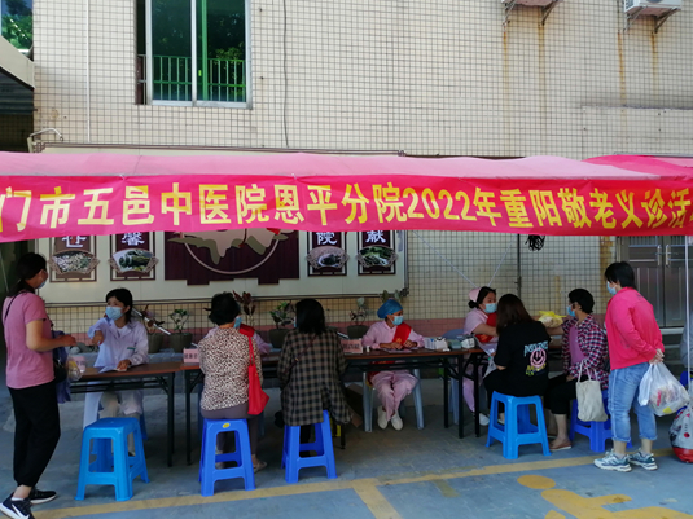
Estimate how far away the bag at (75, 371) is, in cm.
397.0
